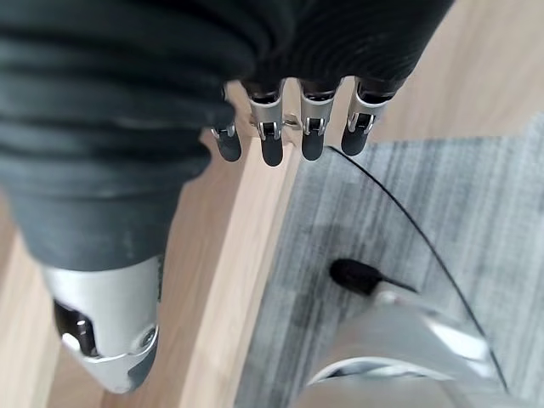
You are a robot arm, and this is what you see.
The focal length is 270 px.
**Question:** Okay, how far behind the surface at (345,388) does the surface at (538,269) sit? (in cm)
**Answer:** 29.6 cm

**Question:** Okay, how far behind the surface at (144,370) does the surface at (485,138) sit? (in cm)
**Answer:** 44.4 cm

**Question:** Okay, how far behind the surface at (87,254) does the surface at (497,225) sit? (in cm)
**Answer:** 45.3 cm

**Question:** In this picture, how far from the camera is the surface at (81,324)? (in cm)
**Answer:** 7.2 cm

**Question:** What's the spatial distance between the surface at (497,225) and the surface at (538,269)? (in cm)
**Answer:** 10.0 cm

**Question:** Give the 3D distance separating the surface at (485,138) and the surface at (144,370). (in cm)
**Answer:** 70.1 cm

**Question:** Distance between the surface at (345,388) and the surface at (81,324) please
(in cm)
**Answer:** 18.1 cm

